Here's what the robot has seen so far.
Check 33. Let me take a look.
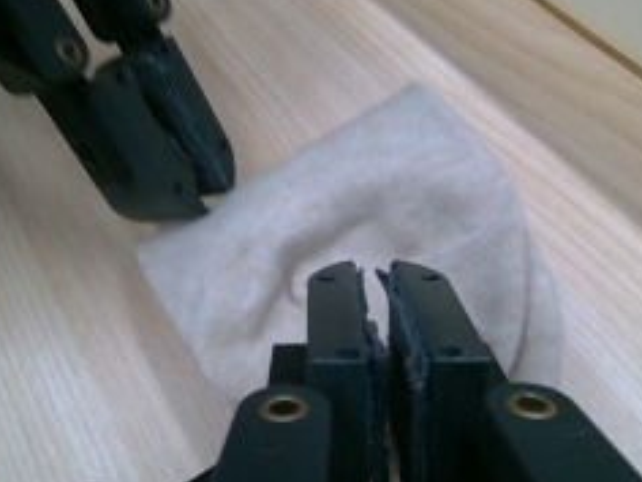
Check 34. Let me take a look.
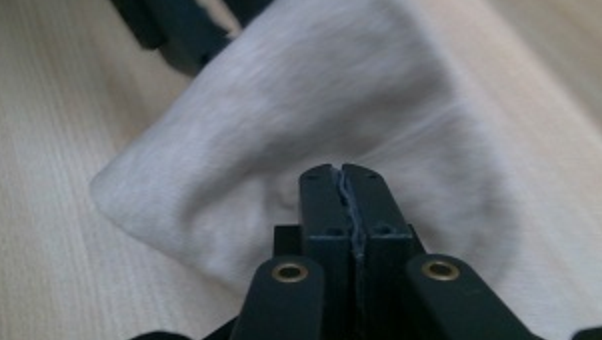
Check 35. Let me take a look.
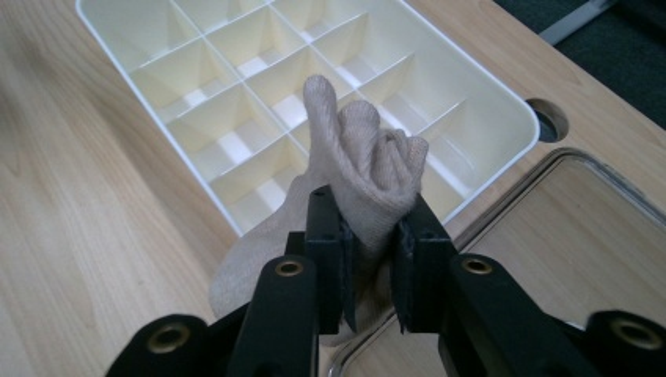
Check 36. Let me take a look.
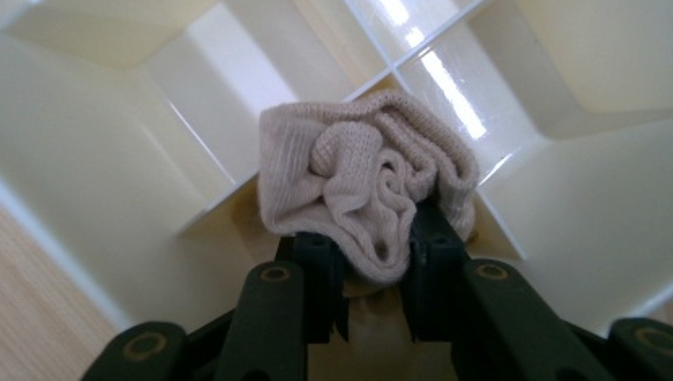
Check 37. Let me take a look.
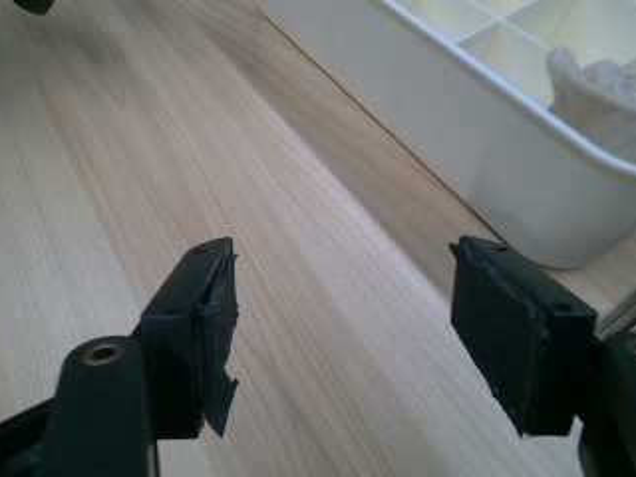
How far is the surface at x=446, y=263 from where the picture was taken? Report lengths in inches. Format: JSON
{"answer_in": 8.0}
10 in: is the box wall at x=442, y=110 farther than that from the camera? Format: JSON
{"answer": false}
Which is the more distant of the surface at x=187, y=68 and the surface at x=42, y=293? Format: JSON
{"answer": "surface at x=187, y=68"}
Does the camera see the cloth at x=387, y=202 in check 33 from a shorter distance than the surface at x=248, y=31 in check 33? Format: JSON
{"answer": true}
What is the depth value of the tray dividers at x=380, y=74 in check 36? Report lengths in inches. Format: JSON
{"answer_in": 4.9}
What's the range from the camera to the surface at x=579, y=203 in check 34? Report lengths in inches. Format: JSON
{"answer_in": 5.2}
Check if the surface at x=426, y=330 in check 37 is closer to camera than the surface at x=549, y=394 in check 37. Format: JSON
{"answer": false}
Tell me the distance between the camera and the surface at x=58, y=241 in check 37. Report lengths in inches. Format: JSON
{"answer_in": 8.5}
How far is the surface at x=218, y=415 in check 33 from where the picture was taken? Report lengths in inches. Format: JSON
{"answer_in": 5.6}
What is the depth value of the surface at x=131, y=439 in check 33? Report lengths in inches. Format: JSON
{"answer_in": 5.6}
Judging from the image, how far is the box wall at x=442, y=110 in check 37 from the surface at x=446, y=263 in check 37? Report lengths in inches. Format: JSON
{"answer_in": 2.7}
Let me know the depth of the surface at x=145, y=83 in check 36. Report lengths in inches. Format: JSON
{"answer_in": 4.8}
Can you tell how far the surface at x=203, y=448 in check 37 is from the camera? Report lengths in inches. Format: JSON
{"answer_in": 6.5}
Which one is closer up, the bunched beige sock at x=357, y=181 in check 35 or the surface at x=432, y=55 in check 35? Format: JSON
{"answer": "bunched beige sock at x=357, y=181 in check 35"}
